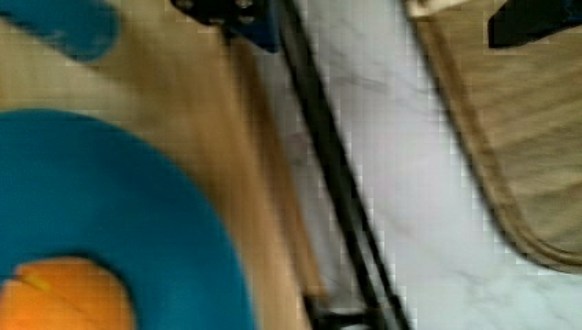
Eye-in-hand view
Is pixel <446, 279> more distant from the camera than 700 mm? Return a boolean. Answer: false
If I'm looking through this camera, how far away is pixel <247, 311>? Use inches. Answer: 7.7 in
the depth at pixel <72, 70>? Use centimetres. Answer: 24.8 cm
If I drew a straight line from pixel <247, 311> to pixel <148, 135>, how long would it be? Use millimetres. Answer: 111 mm
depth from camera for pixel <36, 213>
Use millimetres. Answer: 229 mm
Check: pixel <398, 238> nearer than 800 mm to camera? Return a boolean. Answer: true
